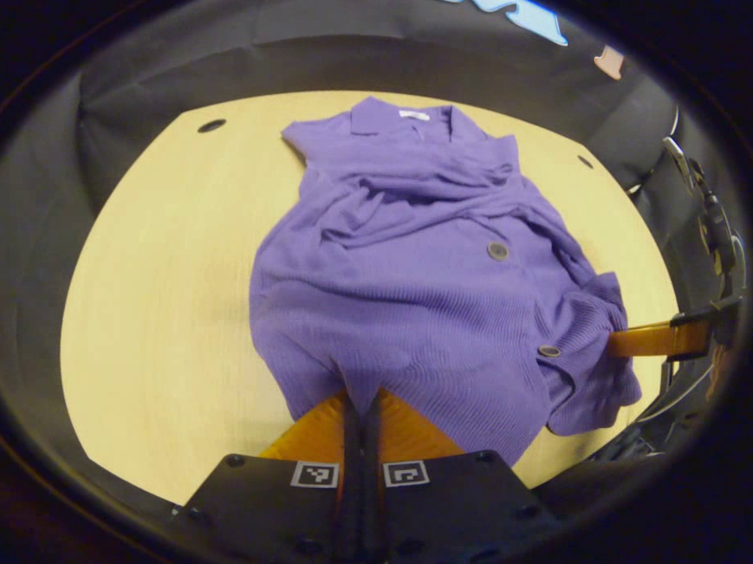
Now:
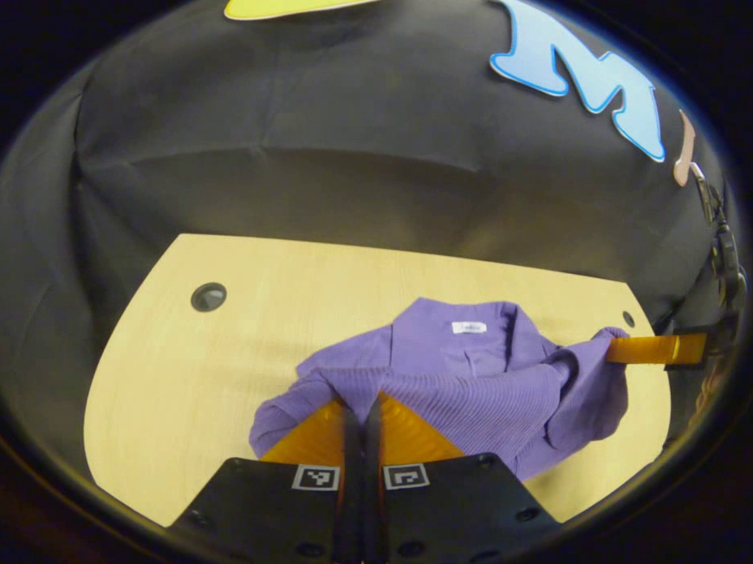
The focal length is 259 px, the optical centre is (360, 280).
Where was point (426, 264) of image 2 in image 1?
[379, 101]
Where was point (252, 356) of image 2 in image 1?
[247, 148]
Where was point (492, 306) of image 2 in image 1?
[433, 109]
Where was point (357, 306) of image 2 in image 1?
[325, 118]
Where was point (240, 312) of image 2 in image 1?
[237, 133]
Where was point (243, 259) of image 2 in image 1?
[237, 113]
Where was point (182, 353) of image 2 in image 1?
[191, 162]
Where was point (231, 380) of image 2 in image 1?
[230, 162]
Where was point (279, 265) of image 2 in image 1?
[265, 110]
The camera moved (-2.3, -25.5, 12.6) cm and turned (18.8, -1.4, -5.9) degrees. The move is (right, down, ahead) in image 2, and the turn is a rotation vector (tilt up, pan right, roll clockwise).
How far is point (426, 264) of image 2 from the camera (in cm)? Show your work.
Same point in image 1: (379, 101)
Lens distortion: too large to triangulate
Depth ≈ 46.1 cm
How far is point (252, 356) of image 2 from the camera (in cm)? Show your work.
Same point in image 1: (247, 148)
Lens distortion: too large to triangulate
Depth ≈ 30.2 cm
